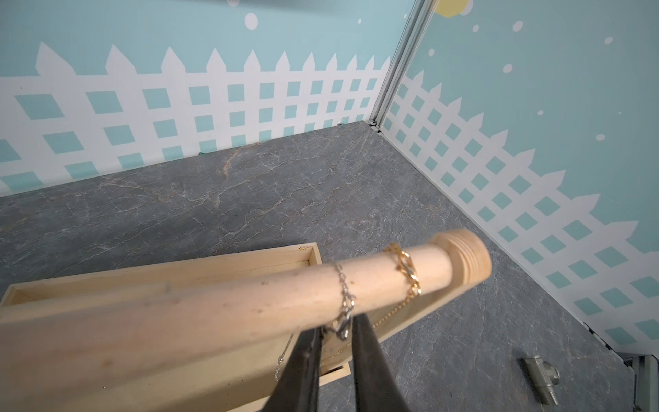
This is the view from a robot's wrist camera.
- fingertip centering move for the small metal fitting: 0.287m to the right, 0.258m down
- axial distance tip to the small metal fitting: 0.118m
